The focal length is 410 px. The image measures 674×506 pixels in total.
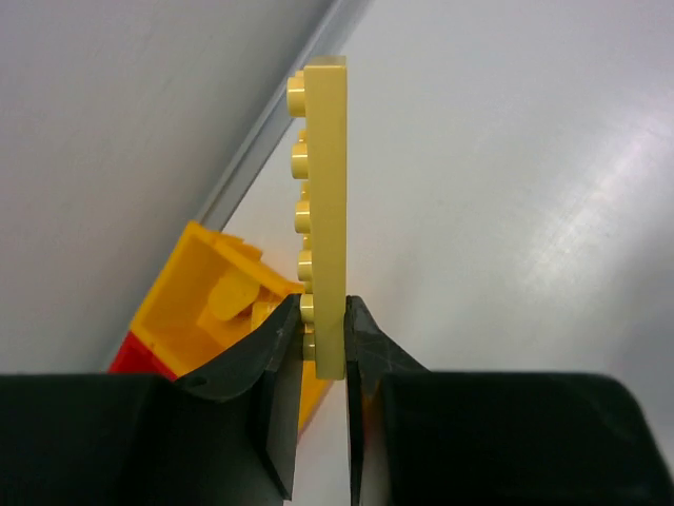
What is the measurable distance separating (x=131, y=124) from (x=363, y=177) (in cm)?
21.9

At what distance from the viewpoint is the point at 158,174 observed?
42.4 cm

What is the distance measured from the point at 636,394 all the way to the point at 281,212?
341 mm

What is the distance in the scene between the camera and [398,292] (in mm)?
374

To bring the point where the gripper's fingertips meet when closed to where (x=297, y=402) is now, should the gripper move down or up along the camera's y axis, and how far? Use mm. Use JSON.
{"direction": "down", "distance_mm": 24}

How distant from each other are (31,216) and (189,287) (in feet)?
0.478

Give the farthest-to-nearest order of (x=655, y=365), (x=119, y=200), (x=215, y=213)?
(x=215, y=213)
(x=119, y=200)
(x=655, y=365)

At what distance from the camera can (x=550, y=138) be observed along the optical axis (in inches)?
13.49

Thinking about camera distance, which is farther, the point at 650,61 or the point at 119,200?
the point at 119,200

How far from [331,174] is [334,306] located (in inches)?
1.60

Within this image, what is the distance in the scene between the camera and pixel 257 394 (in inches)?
2.64

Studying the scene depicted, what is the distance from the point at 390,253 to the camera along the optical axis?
38.2cm

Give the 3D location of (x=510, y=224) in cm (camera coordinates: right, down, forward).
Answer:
(14.4, -2.9, 34.6)

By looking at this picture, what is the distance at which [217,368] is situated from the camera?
0.083 metres

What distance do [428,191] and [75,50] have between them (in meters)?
0.302

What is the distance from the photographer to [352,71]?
0.418 m

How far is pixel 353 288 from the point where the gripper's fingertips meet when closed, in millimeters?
242

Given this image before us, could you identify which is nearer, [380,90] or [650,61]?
[650,61]

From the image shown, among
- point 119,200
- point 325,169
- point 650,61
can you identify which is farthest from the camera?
point 119,200

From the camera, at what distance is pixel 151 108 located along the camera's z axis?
14.71 inches

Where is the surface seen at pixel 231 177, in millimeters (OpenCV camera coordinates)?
(-127, -94, 480)

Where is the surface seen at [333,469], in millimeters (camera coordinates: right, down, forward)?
(-6, 194, 376)

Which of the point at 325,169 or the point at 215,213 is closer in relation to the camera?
the point at 325,169

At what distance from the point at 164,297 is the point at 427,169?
0.272 m

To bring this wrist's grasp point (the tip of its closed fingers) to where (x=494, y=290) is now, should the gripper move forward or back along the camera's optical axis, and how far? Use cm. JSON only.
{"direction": "forward", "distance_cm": 19.5}

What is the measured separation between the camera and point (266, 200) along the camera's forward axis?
0.437 meters

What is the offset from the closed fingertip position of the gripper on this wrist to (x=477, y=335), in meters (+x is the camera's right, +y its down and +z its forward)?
(0.122, 0.048, 0.195)
